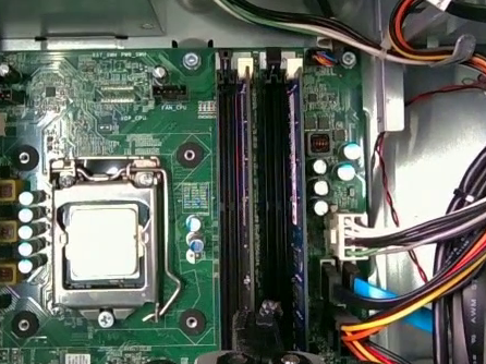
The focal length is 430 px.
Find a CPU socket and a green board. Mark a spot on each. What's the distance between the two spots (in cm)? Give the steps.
CPU socket: at (107, 214), depth: about 18.9 cm
Green board: at (90, 105), depth: about 19.7 cm
Offset across the image: about 5.0 cm
Depth offset = 19.7 - 18.9 = 0.8 cm
Total distance = sqrt(offset across the image^2 + depth offset^2) = sqrt(5.0^2 + 0.8^2) = 5.1 cm
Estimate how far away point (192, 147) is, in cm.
19.7
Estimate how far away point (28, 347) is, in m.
0.191
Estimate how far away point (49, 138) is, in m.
0.196
